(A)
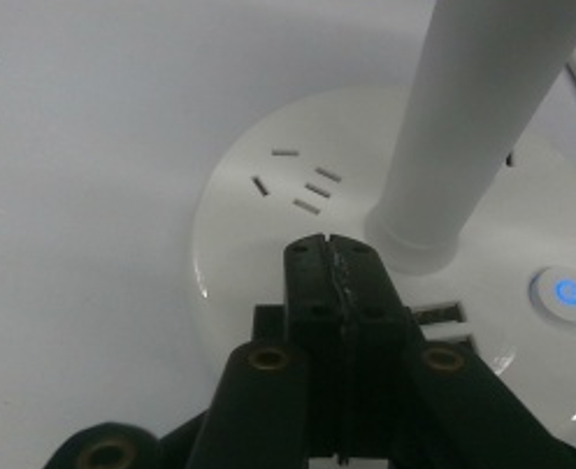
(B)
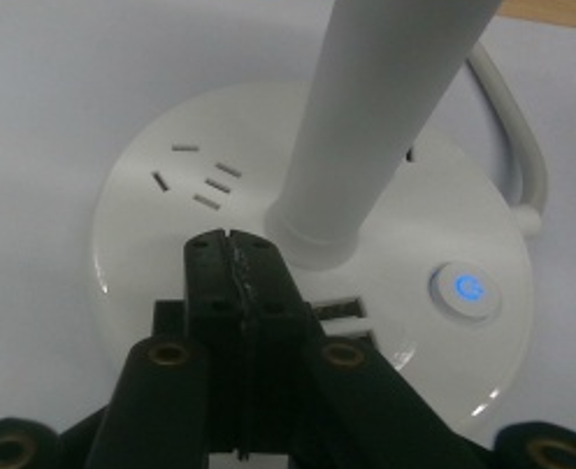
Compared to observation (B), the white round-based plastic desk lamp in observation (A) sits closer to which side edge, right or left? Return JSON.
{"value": "right"}
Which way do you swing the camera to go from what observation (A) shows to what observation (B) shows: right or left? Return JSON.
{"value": "right"}
